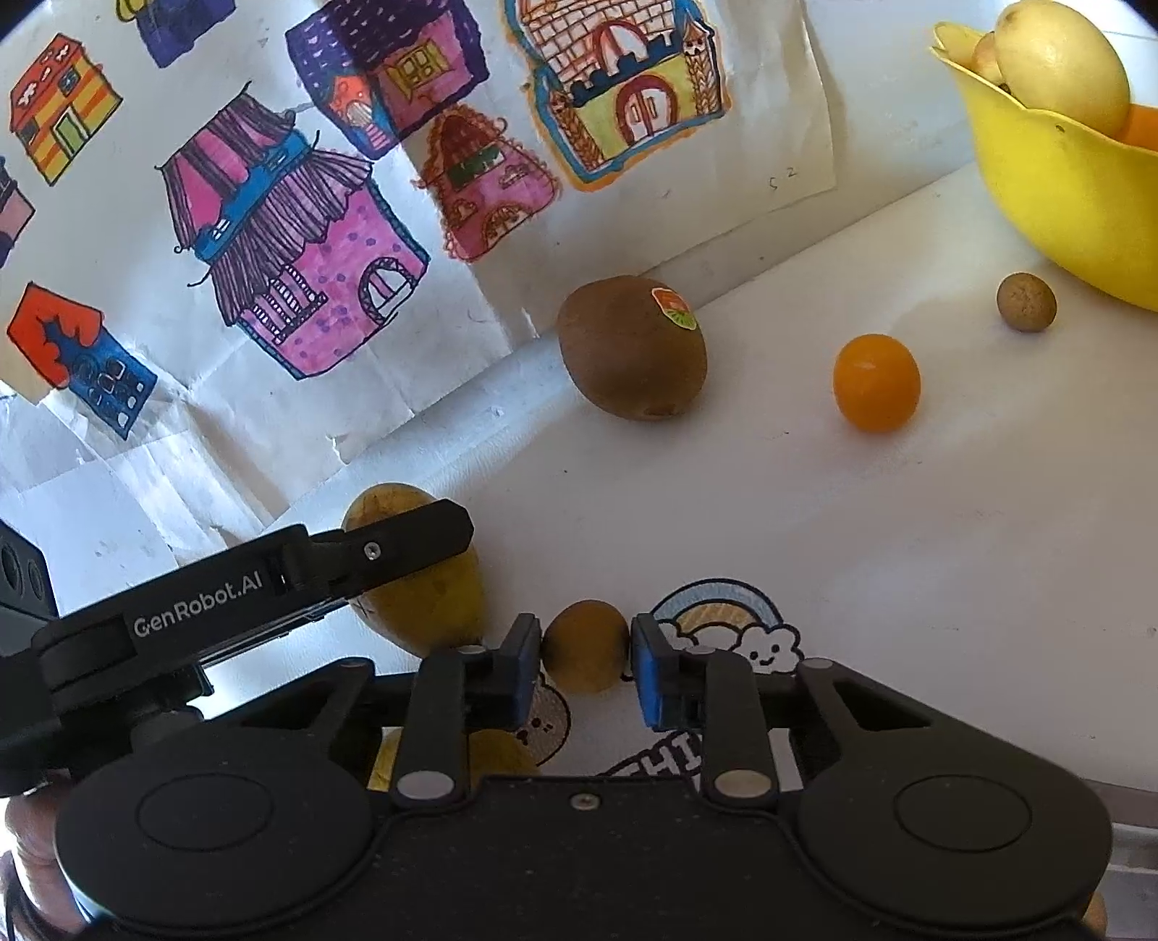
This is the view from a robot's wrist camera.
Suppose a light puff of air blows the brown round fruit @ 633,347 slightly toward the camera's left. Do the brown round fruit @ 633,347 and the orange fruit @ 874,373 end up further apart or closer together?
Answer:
further apart
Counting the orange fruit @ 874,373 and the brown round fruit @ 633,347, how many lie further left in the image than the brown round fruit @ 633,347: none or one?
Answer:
none
